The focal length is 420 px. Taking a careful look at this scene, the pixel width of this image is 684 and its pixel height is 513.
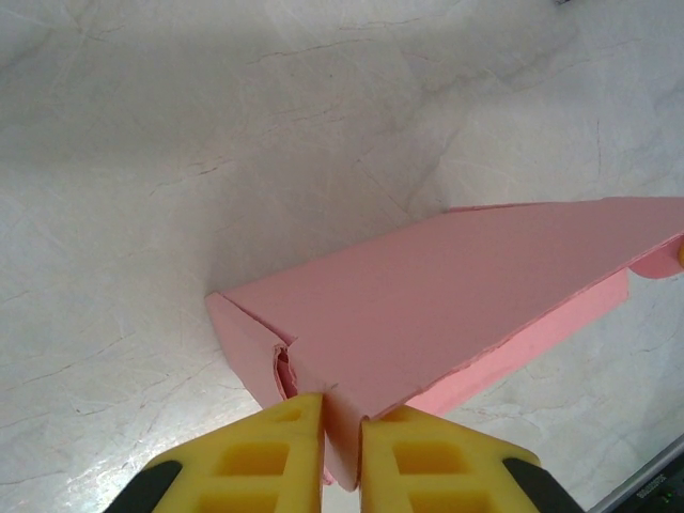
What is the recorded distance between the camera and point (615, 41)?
32.4 centimetres

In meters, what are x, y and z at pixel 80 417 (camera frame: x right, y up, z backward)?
(-0.109, -0.068, -0.177)

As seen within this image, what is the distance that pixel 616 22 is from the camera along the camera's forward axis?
32.2cm

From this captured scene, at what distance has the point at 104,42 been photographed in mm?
169

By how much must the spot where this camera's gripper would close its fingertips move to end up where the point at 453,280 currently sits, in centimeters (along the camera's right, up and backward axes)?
(3.7, 2.8, -4.1)

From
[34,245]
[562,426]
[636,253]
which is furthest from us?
[562,426]

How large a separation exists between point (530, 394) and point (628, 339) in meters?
0.13

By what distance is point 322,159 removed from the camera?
21.8cm

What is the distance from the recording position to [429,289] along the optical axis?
0.13m

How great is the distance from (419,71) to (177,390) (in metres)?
0.21

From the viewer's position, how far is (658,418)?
41.2cm

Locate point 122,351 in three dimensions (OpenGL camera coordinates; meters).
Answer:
(-0.093, -0.041, -0.182)

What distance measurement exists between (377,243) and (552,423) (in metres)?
0.23

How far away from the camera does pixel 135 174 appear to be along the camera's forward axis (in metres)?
0.18

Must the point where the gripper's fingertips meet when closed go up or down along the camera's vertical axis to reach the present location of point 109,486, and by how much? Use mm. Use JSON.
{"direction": "down", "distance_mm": 67}

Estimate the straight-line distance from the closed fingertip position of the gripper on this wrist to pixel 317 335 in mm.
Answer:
27

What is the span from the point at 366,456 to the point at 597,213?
6.06 inches

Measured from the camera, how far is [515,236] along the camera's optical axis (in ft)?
0.54

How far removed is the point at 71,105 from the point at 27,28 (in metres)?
0.03

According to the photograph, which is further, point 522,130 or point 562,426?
point 562,426

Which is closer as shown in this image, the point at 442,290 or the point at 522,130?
the point at 442,290

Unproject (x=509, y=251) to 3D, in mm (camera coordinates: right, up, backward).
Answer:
(62, 2, -150)

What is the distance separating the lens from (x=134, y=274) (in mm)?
182

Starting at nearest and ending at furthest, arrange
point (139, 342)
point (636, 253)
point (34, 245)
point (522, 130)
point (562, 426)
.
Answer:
point (636, 253), point (34, 245), point (139, 342), point (522, 130), point (562, 426)

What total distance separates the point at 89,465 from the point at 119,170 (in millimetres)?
128

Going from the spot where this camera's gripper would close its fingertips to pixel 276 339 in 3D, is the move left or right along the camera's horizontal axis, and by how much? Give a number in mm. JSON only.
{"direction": "left", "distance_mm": 18}

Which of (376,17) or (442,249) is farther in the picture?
(376,17)
